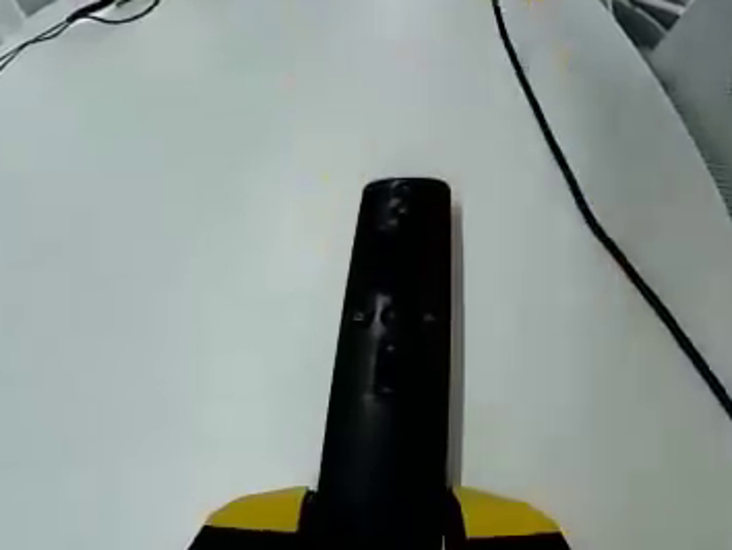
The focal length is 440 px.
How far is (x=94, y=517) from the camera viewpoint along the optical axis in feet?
0.416

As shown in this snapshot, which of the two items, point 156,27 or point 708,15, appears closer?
point 708,15

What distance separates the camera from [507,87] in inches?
9.44

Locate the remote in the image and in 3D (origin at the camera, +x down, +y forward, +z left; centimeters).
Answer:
(389, 362), at (2.8, 13.7, -0.7)

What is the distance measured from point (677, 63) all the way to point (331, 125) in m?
0.282

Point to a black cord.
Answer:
(633, 278)

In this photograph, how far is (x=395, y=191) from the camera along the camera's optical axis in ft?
0.572

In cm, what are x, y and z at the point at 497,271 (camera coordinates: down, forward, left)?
(-0.1, 17.0, -5.2)

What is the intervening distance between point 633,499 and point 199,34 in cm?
45.5

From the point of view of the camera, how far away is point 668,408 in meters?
0.129

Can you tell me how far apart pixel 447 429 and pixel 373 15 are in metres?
0.322

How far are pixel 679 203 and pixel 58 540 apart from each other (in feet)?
1.069

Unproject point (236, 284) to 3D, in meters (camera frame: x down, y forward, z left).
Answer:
(0.004, 0.180, 0.055)

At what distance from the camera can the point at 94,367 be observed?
0.538 ft

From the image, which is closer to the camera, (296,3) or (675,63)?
(675,63)

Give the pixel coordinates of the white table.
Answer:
[94, 323]

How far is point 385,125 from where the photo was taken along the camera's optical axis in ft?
0.749

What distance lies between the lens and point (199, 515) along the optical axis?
128 millimetres

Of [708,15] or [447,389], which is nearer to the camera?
[447,389]

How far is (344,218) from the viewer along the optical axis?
19.3cm
